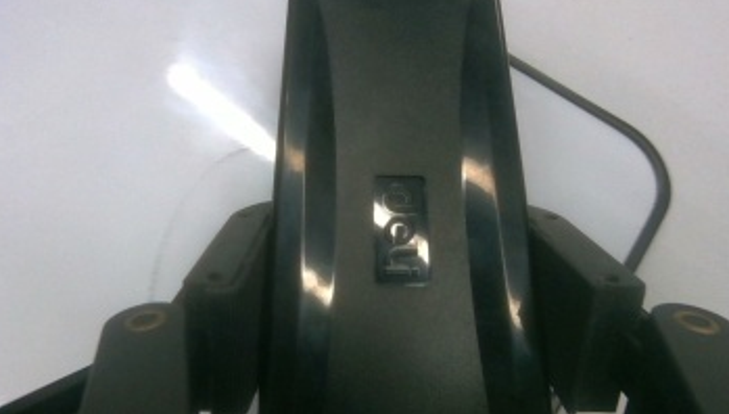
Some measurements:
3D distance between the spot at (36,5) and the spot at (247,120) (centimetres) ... 8.1
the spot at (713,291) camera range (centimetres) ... 12.2
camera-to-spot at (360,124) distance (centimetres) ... 8.2
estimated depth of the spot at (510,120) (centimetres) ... 8.3
